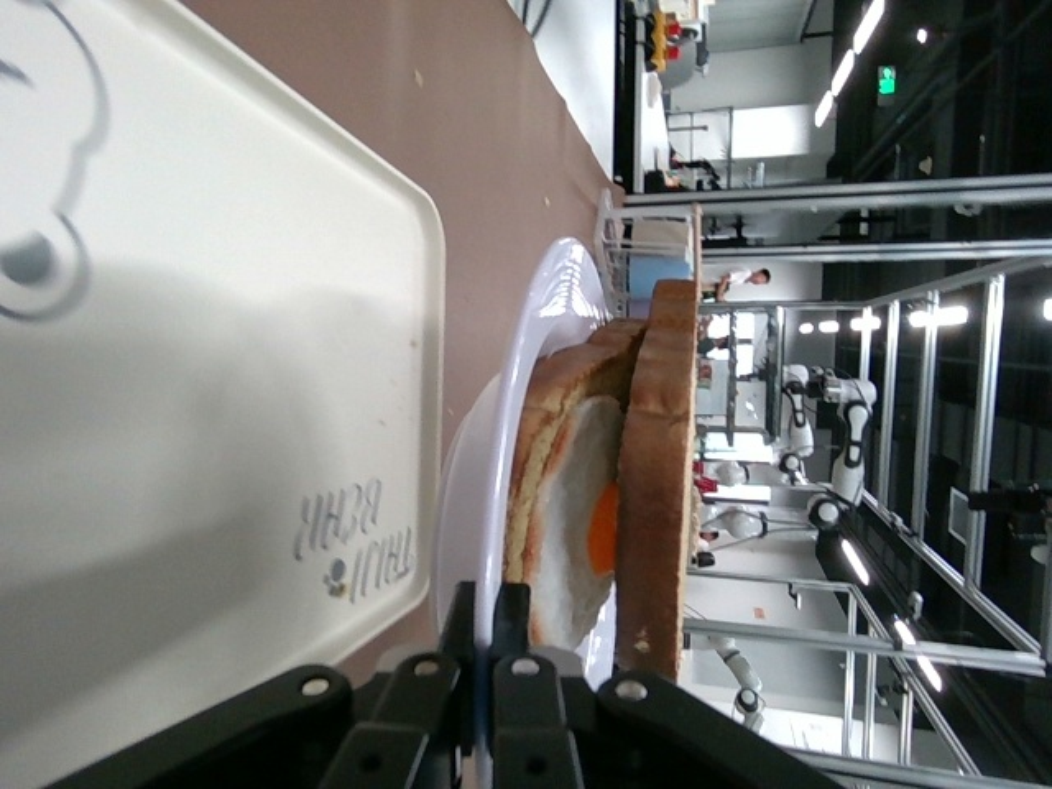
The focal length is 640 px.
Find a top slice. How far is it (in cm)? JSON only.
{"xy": [661, 475], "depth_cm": 19.8}
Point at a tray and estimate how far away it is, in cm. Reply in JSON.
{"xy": [198, 410], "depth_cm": 24.1}
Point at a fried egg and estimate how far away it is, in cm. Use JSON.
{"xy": [585, 543], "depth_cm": 21.4}
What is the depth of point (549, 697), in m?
0.110
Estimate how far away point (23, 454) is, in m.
0.179
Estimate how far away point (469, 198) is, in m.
0.521
